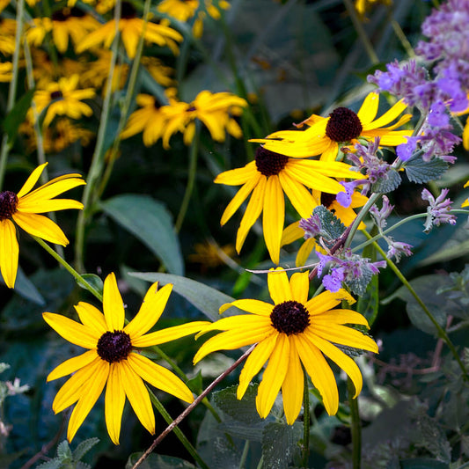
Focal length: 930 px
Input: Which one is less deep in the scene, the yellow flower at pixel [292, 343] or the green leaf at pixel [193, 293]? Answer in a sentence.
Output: It's the yellow flower.
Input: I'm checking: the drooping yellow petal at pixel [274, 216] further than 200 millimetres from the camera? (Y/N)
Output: Y
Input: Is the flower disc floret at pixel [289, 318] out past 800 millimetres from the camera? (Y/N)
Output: N
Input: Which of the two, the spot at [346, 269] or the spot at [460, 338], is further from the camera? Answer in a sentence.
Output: I think the spot at [460, 338].
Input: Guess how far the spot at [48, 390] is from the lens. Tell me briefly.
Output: Approximately 546 millimetres.
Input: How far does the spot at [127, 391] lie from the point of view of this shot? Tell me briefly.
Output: Roughly 332 millimetres from the viewpoint.
